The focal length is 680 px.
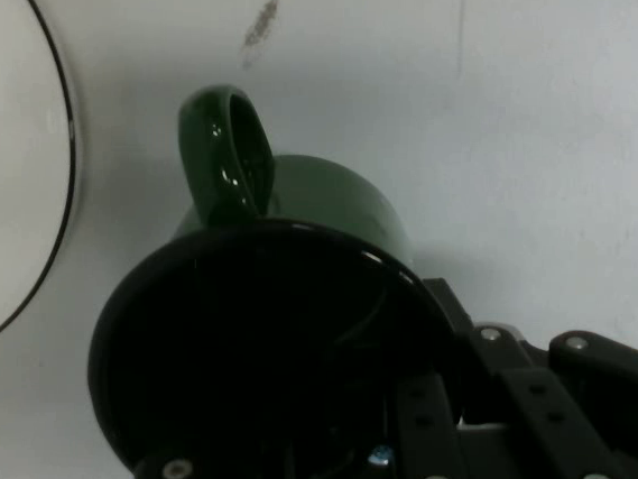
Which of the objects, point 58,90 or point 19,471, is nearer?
point 58,90

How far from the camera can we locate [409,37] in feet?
0.77

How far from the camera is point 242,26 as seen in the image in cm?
23.9

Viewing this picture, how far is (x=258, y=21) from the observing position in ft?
0.78

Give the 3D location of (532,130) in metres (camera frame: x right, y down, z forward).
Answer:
(0.073, -0.037, 0.235)

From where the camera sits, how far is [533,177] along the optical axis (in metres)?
0.24

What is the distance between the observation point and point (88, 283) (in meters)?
0.26

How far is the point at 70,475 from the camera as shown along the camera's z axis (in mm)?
279

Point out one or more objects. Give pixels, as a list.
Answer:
- green mug (320, 213)

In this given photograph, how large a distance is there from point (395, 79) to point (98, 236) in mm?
126

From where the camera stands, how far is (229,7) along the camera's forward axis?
23.8cm

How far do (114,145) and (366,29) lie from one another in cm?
10.1

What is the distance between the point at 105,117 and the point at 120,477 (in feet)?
0.47

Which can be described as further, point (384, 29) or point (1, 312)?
point (1, 312)

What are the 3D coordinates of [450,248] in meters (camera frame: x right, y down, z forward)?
(0.047, 0.003, 0.245)

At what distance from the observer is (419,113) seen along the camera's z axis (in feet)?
0.78

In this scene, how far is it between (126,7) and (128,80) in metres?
0.03
